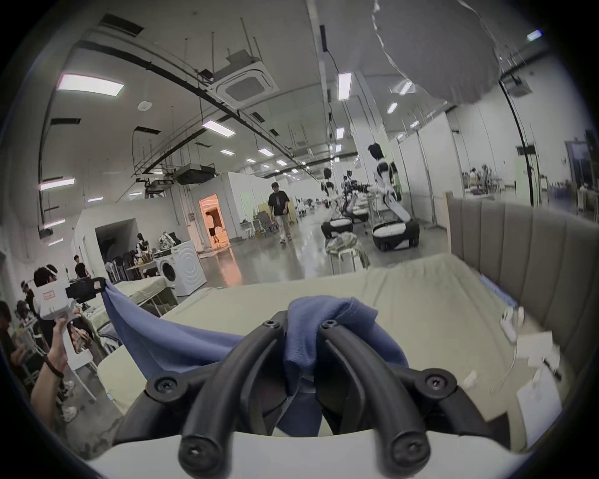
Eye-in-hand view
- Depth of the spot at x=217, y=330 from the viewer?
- Approx. 2.5 ft.
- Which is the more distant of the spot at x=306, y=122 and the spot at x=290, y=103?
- The spot at x=306, y=122.
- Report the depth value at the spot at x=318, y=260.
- Approx. 9.5 ft.
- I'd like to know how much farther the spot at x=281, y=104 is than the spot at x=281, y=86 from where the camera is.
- Approx. 3.7 ft.
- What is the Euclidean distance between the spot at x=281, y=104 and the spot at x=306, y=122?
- Approx. 6.3 ft.
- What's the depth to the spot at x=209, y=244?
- Approx. 24.9 ft.
